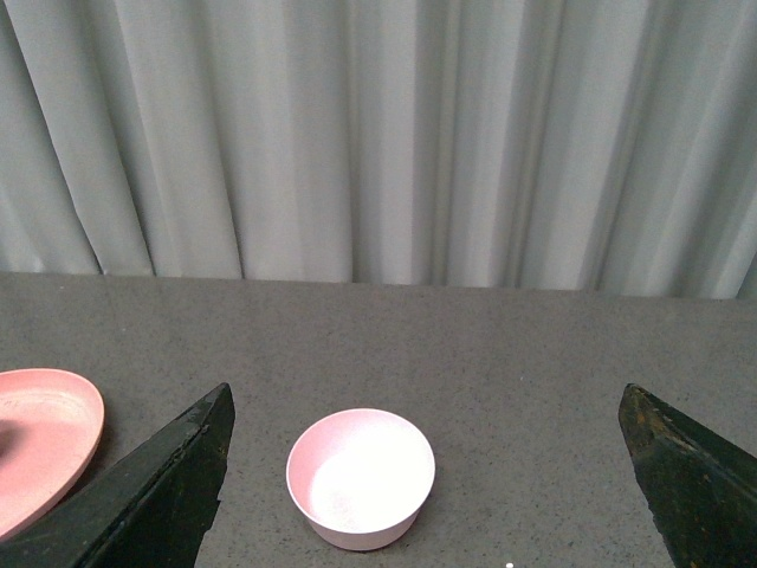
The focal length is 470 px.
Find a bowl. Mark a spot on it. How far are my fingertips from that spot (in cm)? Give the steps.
Where the fingertips would meet: pixel (416, 395), depth ≈ 10.0 cm
Bowl: pixel (361, 477), depth ≈ 42.5 cm
Forward = object depth − fingertip depth = 42.5 − 10.0 = 32.5 cm
Right of the fingertips ≈ -2.4 cm
Down from the fingertips ≈ 14.8 cm
Straight-line distance = √(forward² + right² + down²) = √(32.5² + (-2.4)² + 14.8²) = 35.8 cm
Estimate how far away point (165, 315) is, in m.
0.658
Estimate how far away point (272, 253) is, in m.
0.726
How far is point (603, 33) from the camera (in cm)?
56.1
